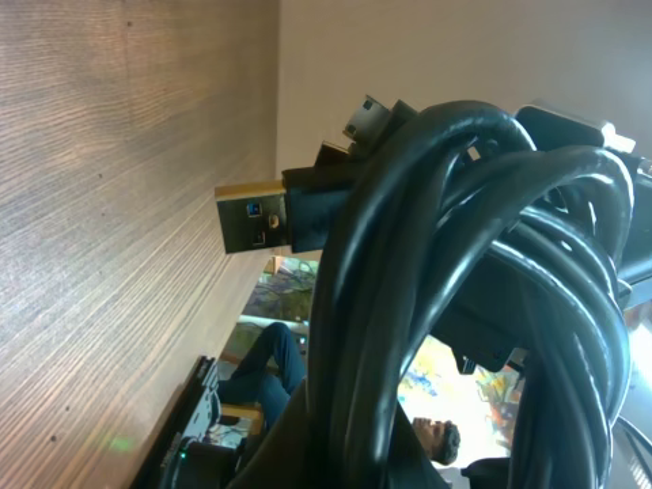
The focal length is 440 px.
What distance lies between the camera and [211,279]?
2.025ft

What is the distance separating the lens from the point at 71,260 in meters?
0.323

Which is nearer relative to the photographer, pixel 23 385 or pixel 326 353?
pixel 326 353

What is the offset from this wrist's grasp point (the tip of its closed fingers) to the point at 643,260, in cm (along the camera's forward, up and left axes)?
(15.2, 2.5, -18.2)

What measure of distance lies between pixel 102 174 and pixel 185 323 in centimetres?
25.4

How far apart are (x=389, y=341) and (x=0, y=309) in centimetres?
28.7

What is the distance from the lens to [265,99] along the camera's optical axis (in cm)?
73.8

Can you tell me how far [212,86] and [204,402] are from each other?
1.305 feet

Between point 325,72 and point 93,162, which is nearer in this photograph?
point 93,162

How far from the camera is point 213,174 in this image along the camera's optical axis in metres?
0.563

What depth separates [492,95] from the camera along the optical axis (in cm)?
76.0

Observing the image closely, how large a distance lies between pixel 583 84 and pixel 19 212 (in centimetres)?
81.6

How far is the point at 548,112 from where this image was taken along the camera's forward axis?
203 mm

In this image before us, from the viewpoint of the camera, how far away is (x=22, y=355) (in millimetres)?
290

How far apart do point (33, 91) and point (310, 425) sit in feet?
0.941

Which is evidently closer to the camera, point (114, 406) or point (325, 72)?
point (114, 406)

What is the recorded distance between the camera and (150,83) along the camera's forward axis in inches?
15.32

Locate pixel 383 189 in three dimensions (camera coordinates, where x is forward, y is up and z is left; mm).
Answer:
(69, 9, -9)

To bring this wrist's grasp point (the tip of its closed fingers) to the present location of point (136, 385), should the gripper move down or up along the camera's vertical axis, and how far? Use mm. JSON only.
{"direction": "down", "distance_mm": 107}

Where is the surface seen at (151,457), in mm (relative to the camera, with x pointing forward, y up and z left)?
(505, -241, 197)

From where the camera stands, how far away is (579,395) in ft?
0.306

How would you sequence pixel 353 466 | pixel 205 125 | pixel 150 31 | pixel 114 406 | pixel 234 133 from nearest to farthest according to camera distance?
pixel 353 466 < pixel 150 31 < pixel 114 406 < pixel 205 125 < pixel 234 133

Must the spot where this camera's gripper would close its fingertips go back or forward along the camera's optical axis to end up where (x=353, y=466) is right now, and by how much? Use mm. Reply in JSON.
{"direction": "back", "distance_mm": 30}

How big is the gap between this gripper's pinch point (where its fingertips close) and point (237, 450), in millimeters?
491

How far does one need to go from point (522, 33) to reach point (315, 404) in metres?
0.809

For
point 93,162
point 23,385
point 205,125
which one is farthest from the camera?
point 205,125

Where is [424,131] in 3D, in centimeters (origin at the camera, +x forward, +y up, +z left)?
(7.4, 1.9, -1.7)
